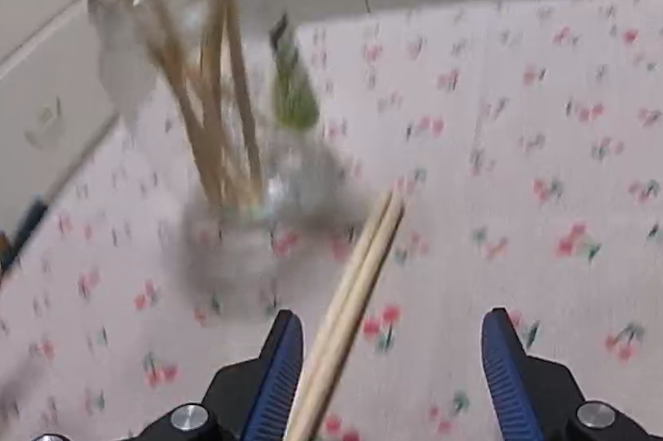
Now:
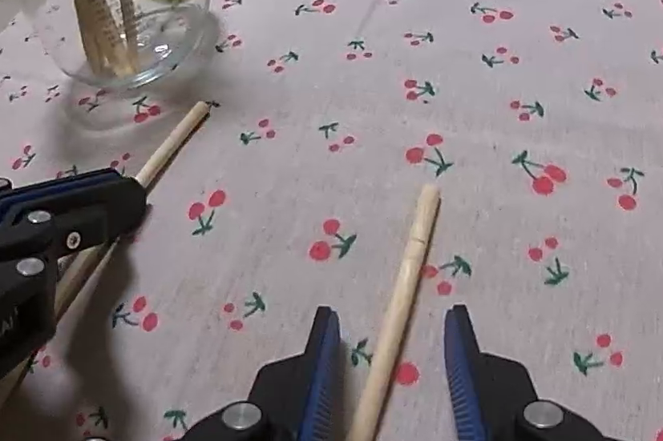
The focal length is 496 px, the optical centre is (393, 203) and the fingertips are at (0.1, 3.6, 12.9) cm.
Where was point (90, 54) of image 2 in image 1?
[208, 187]
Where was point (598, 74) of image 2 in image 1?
out of view
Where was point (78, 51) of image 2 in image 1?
[193, 184]
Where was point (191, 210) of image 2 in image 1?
[366, 329]
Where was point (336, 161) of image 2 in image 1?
[494, 265]
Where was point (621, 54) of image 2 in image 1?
out of view
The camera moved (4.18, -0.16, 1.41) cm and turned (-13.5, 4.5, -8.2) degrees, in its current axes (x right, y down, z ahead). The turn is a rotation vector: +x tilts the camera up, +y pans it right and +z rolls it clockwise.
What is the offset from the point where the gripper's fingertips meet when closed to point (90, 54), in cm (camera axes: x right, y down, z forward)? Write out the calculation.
Same point in image 1: (208, 187)
Lens distortion: too large to triangulate
Depth ≈ 17.4 cm
Right of the camera ≈ -12.8 cm
Down from the camera ≈ -6.3 cm
Offset = (right, down, depth) − fingertips = (-12.8, -6.3, 17.4) − (0.1, 3.6, 12.9) = (-12.9, -9.9, 4.5) cm
Between the fingers? no
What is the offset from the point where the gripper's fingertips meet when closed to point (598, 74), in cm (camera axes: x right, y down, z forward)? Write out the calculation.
Same point in image 1: out of view, so can't triangulate
Depth ≈ 17.5 cm
Right of the camera ≈ 7.9 cm
Down from the camera ≈ -5.0 cm
Offset = (right, down, depth) − fingertips = (7.9, -5.0, 17.5) − (0.1, 3.6, 12.9) = (7.8, -8.6, 4.6) cm
Between the fingers? no
